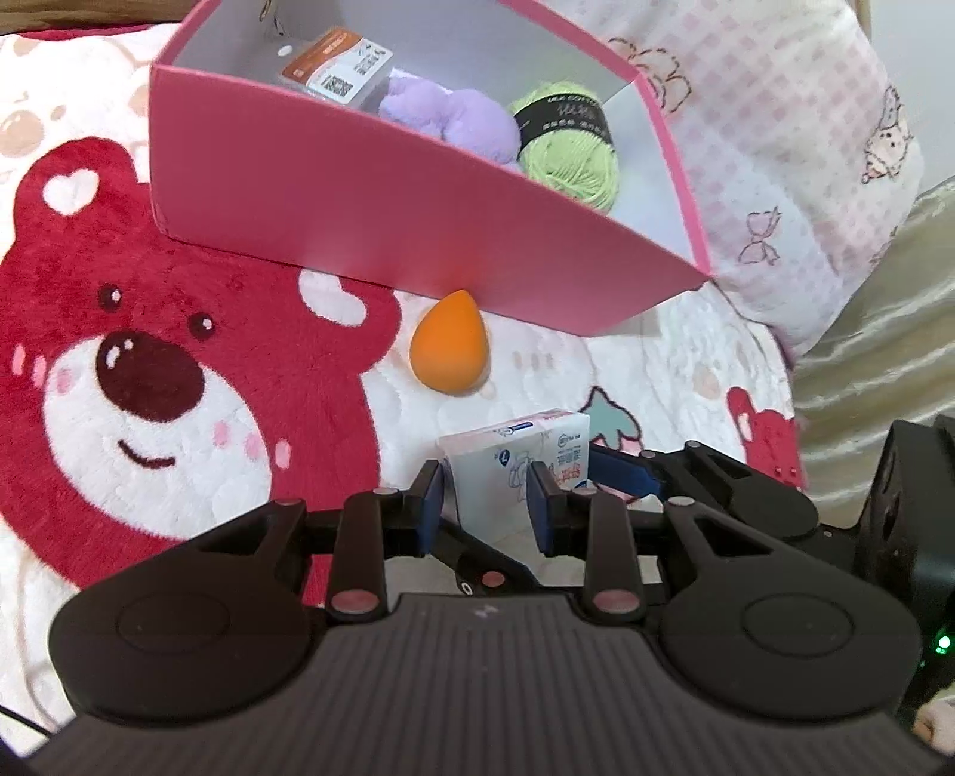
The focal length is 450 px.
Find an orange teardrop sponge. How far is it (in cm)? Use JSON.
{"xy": [448, 346], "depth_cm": 21.4}
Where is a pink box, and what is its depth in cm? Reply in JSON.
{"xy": [357, 197], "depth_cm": 16.4}
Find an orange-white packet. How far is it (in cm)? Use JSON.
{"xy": [339, 65], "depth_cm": 21.9}
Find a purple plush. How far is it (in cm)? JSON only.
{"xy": [448, 113], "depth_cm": 25.8}
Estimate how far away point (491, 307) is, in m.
0.264
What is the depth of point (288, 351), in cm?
19.6
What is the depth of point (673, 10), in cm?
25.5
